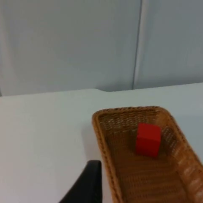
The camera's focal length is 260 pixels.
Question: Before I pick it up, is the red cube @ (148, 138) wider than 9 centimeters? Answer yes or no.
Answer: No.

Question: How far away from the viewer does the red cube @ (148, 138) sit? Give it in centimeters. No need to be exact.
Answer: About 54 centimeters.

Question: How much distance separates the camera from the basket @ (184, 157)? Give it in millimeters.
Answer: About 537 millimeters.

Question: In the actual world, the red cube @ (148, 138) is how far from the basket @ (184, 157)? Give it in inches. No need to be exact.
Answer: About 3 inches.

